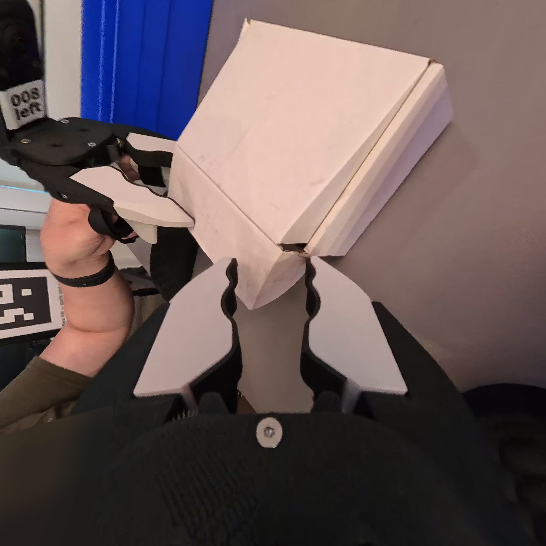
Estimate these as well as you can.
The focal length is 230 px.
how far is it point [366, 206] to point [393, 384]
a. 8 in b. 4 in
b
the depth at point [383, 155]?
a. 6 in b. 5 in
b
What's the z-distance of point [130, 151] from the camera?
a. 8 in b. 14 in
a
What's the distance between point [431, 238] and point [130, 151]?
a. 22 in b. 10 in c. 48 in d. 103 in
b
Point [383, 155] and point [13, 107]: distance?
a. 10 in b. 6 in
a
